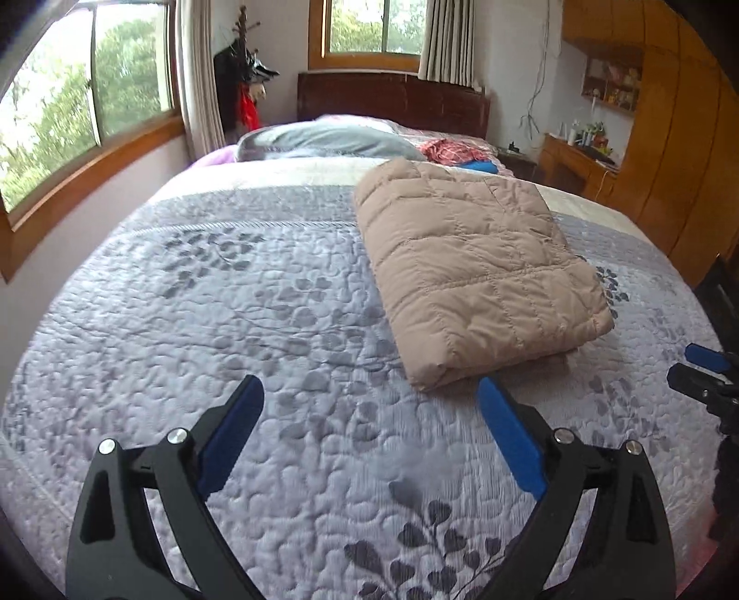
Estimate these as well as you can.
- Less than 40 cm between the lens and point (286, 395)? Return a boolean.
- true
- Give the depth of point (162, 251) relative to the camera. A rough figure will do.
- 34 cm
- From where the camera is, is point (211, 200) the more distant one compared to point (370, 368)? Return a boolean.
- true
